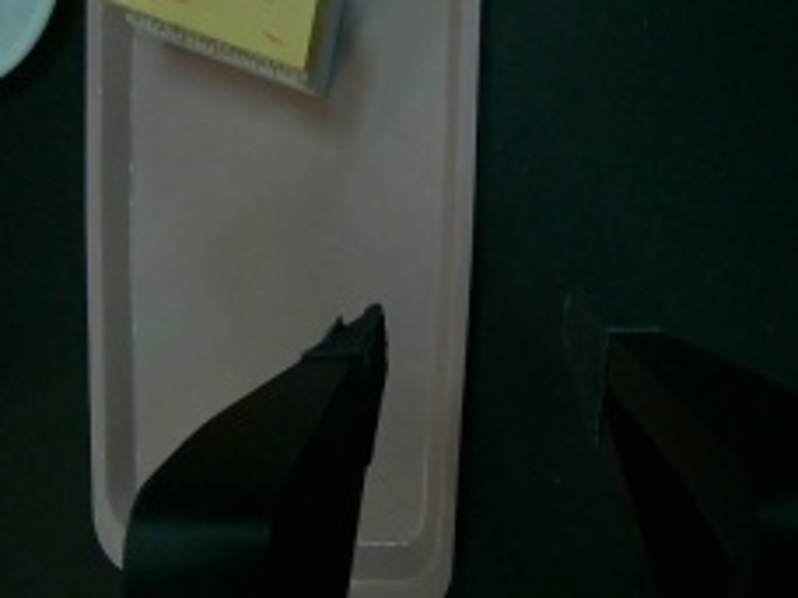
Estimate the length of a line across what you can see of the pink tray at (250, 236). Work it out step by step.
Physical size ≈ 16.1 cm
Edge pixels: (89, 209), (470, 222)
Apparent size = sqrt((470 - 89)^2 + (222 - 209)^2) = 381 px
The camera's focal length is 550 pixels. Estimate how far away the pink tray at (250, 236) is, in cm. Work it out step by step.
Depth = focal length * physical size / apparent size = 550 * 16.1 / 381 = 23.2 cm
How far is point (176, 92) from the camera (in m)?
0.236
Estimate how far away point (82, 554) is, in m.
0.251
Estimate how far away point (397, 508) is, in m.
0.245
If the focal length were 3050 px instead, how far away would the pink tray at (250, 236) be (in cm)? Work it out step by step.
Depth = focal length * physical size / apparent size = 3050 * 16.1 / 381 = 128.9 cm
